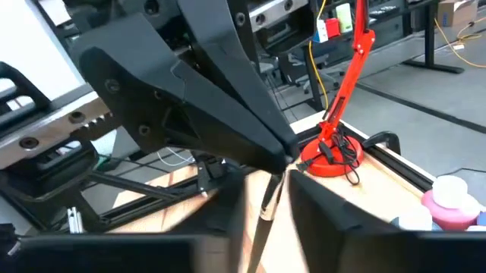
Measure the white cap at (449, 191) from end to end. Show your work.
True size ≈ 3.4 cm
Edge pixels: (449, 175), (449, 208)
Size in the image = 208 − 175 = 33 px
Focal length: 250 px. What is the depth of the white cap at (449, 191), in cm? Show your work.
Distance from the camera = focal length × true size / size in the image = 250 × 3.4 / 33 = 25.8 cm
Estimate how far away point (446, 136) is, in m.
1.764
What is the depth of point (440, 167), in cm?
154.4
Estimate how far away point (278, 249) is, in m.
0.448
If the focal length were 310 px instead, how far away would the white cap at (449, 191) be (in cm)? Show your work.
Distance from the camera = focal length × true size / size in the image = 310 × 3.4 / 33 = 31.9 cm
